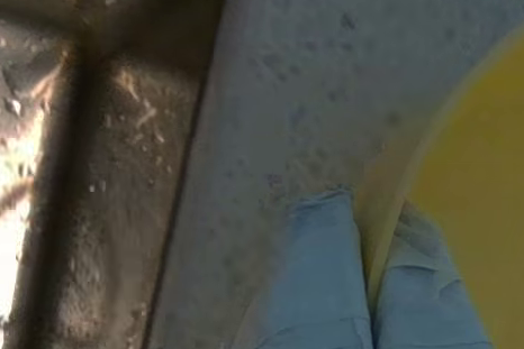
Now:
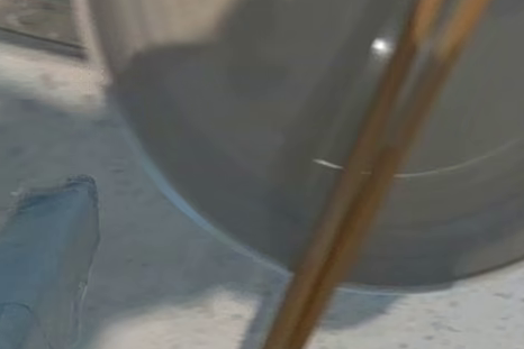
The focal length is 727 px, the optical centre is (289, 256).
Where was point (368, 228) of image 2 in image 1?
out of view
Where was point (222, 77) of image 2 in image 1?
out of view
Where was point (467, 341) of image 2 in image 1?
out of view
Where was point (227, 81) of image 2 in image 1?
out of view
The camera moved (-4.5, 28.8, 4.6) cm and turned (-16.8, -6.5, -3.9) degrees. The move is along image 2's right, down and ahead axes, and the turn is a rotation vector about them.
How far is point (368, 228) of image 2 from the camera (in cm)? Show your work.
Same point in image 1: out of view, so can't triangulate
Depth ≈ 22.3 cm
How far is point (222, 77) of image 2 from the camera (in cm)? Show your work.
Same point in image 1: out of view, so can't triangulate
Depth ≈ 21.1 cm
